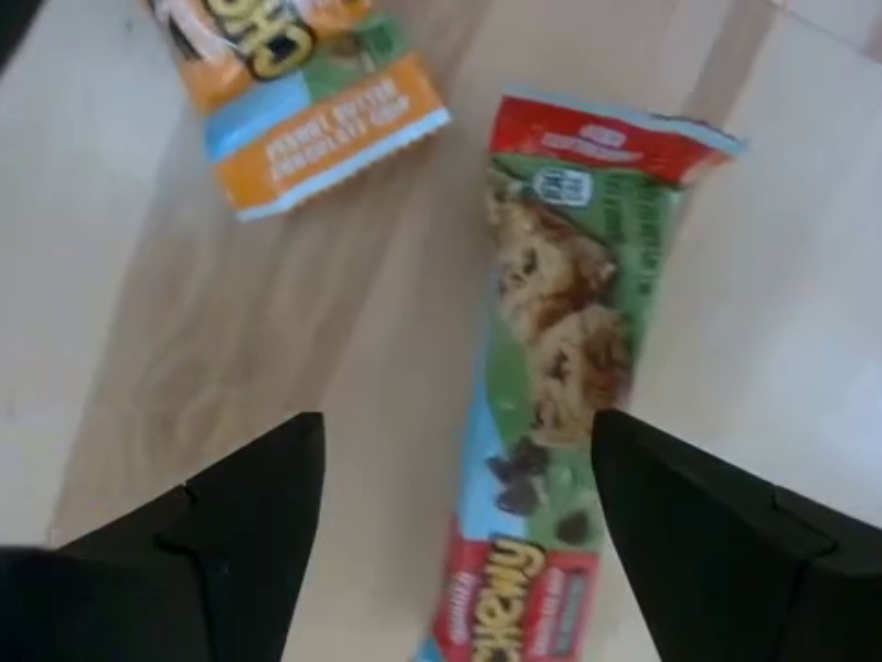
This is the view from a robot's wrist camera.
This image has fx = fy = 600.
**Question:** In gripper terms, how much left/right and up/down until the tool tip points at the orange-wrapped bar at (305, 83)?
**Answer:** Before approaching the orange-wrapped bar at (305, 83), the arm must first move 28 mm left and 61 mm up.

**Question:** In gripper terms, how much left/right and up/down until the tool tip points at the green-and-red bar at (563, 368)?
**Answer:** Before approaching the green-and-red bar at (563, 368), the arm must first move 19 mm right and 11 mm up.

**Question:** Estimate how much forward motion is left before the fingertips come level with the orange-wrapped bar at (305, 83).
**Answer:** The approach-axis offset between the TCP and the orange-wrapped bar at (305, 83) is 14 mm.

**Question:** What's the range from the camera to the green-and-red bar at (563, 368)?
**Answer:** The camera sees the green-and-red bar at (563, 368) at a depth of 114 mm.

